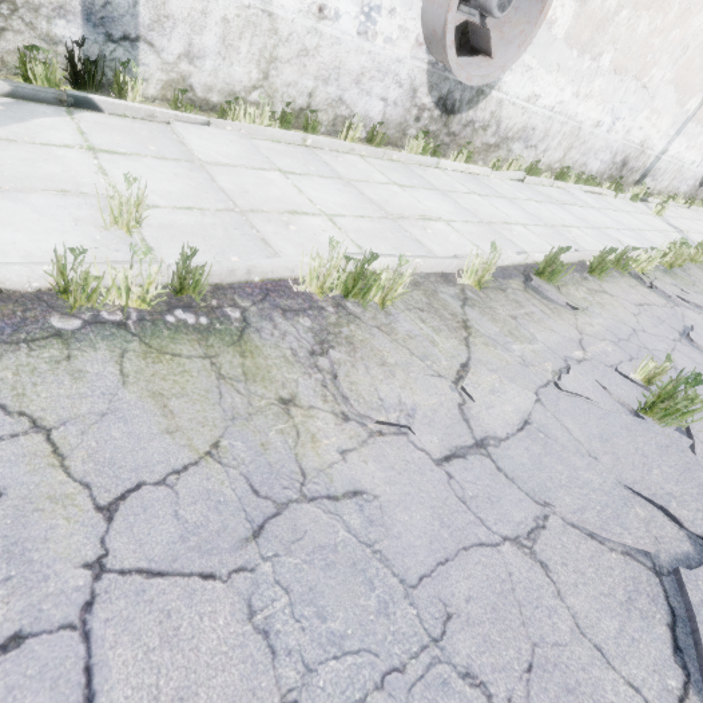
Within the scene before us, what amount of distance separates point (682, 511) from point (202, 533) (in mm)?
2972

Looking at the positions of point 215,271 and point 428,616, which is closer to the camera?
point 428,616

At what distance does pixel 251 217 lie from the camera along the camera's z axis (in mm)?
3883

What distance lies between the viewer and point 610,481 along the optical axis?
9.17 feet

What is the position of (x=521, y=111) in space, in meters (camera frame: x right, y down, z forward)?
(3.62, -5.14, 9.45)

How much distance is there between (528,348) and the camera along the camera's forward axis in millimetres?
3913

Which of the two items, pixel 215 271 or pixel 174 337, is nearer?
pixel 174 337

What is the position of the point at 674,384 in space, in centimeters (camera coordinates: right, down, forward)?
(260, 27, 361)

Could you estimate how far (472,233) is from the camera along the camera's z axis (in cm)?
585

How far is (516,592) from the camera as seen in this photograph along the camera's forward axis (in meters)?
2.01

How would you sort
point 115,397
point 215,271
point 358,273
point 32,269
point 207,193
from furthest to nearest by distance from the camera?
point 207,193
point 358,273
point 215,271
point 32,269
point 115,397

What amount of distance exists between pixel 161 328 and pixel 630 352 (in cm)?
463

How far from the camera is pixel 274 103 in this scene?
20.3ft

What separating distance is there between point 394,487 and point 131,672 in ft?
4.34

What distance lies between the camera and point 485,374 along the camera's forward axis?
3.16 meters

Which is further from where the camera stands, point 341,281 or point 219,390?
point 341,281

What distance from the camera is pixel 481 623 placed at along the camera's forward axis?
184 centimetres

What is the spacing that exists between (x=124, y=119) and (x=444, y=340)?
4.15 m

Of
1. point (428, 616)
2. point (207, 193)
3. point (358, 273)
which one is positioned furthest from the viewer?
point (207, 193)

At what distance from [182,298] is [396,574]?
200cm

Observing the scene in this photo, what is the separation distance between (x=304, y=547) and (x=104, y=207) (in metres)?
2.75

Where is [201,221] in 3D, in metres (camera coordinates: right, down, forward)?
(-1.26, -1.08, 3.50)

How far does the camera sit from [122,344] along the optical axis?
7.31ft
